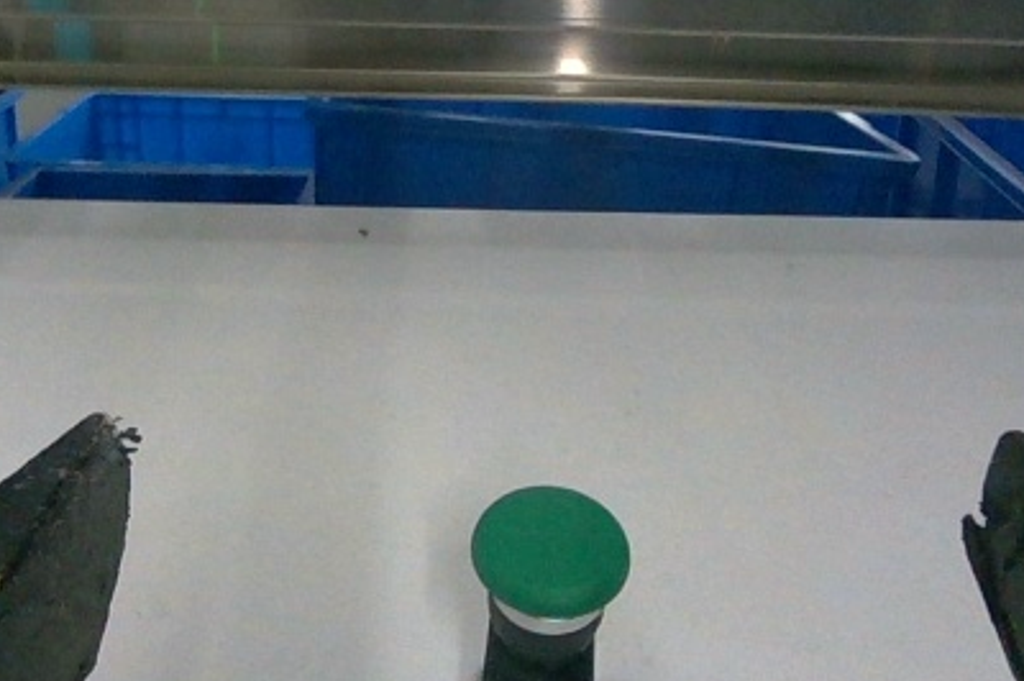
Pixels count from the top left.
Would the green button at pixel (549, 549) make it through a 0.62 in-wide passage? Nope.
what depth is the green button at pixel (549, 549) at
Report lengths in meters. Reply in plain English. Relative to the camera, the green button at pixel (549, 549) sits at a depth of 0.243 m.
